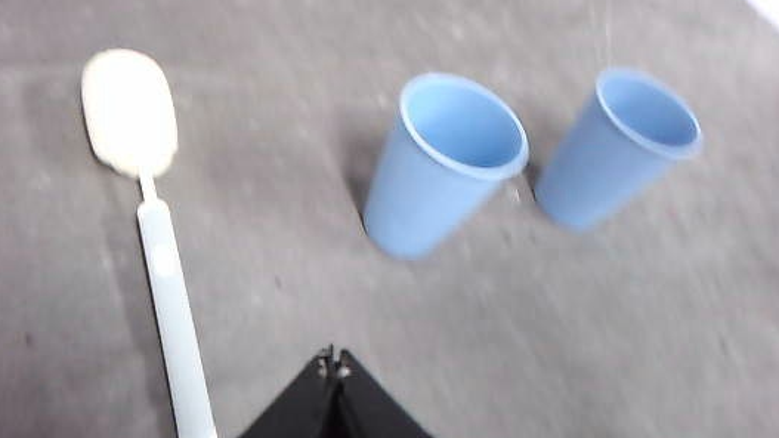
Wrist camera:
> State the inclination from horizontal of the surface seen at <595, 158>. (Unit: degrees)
approx. 79°
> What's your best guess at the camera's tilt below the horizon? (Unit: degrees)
approx. 46°
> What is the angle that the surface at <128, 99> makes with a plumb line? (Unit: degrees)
approx. 64°
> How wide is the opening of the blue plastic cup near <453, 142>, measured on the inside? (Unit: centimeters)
approx. 7.2 cm
